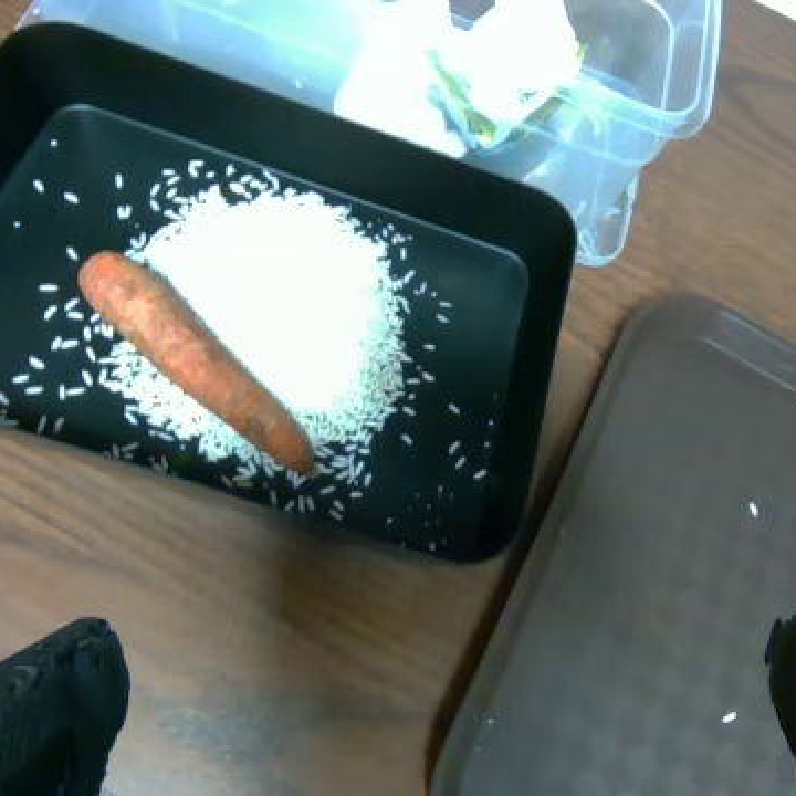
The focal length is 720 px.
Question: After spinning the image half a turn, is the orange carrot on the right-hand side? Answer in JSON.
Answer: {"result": "yes"}

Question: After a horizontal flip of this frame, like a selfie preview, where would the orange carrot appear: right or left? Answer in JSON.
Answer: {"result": "right"}

